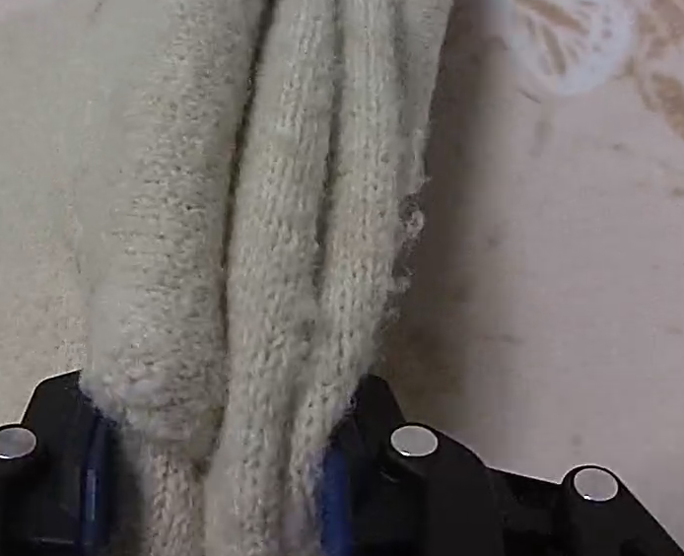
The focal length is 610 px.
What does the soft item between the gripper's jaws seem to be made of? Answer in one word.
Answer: Yarn
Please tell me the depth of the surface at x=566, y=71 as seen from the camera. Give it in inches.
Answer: Roughly 7.3 inches
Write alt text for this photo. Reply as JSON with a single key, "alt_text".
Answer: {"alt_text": "A folded, cream-coloured knitted item between the black and blue jaws of a gripper, over a pale surface with a faint brown and white pattern."}
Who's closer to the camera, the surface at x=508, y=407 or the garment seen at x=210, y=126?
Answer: The garment seen at x=210, y=126
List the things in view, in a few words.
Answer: cream fabric item, black and blue gripper, pale patterned surface
